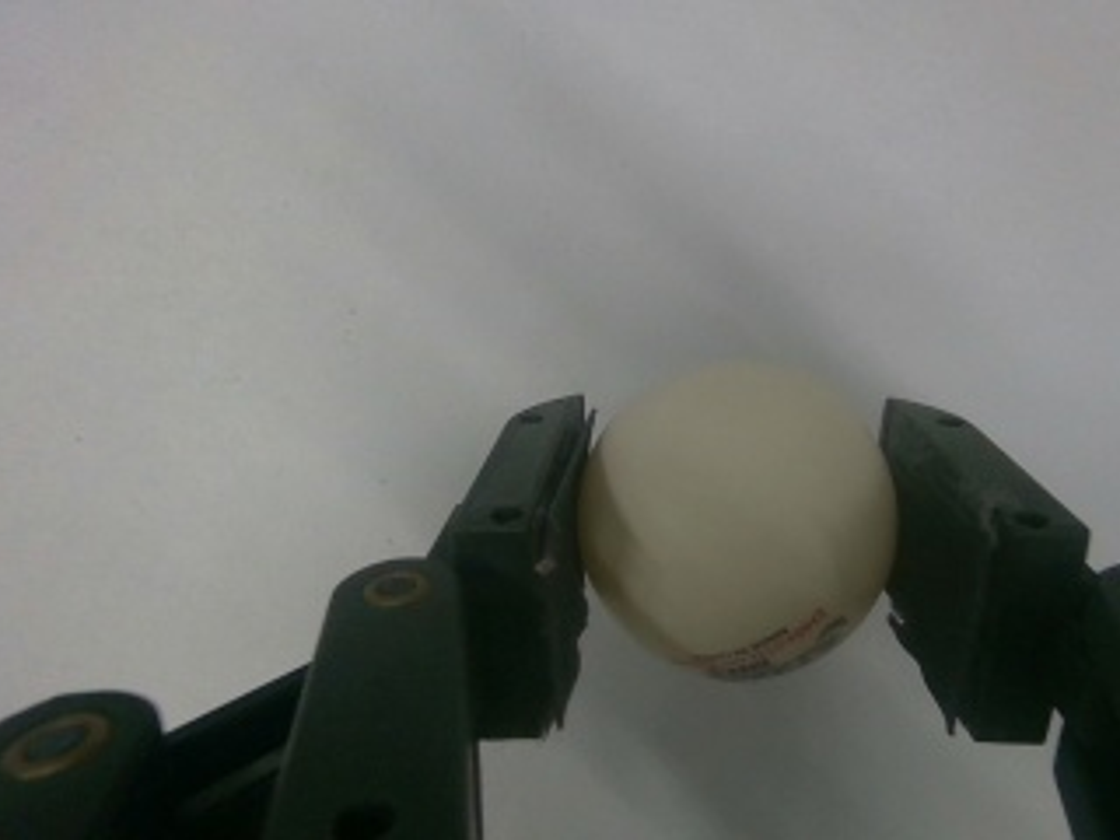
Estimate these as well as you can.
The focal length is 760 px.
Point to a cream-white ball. [733, 526]
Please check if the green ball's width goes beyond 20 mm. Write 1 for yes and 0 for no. I can't tell, because I don't see any green ball.
